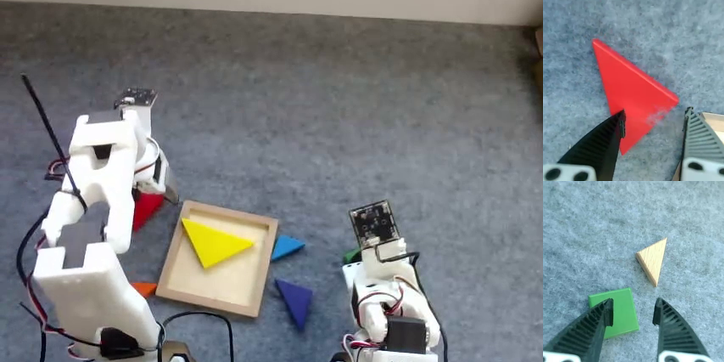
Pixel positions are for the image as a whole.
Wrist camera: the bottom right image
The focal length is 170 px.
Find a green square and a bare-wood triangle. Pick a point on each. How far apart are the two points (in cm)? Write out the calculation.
Green square: pixel (616, 313), depth ≈ 13.6 cm
Bare-wood triangle: pixel (653, 260), depth ≈ 15.1 cm
Difference in the image plane ≈ 5.4 cm
Depth difference = 15.1 − 13.6 = 1.5 cm
Distance = √(difference in the image plane² + depth difference²) = √(5.4² + 1.5²) = 5.6 cm
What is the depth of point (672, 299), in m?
0.16
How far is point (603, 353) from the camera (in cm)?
13.5
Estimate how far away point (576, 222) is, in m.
0.15
